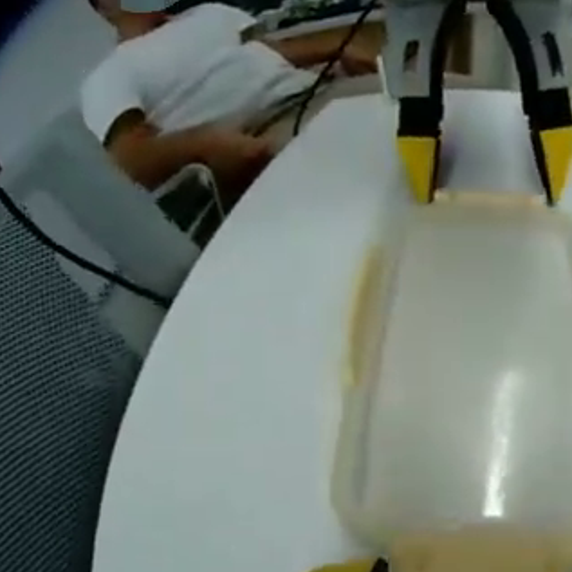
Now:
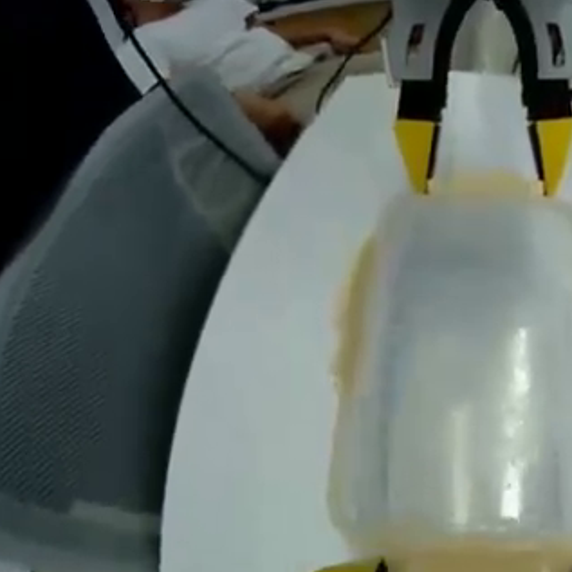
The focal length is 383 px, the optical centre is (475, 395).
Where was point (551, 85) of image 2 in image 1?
moved
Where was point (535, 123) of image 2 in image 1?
moved
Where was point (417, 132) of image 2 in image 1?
moved
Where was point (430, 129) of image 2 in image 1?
moved
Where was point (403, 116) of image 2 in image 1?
moved
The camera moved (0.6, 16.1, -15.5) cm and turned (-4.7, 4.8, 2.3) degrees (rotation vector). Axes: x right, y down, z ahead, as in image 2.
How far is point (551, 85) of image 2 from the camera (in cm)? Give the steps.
In image 1: it moved, so can't triangulate
Depth ~ 13.9 cm
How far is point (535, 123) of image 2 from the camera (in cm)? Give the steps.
In image 1: it moved, so can't triangulate
Depth ~ 15.2 cm
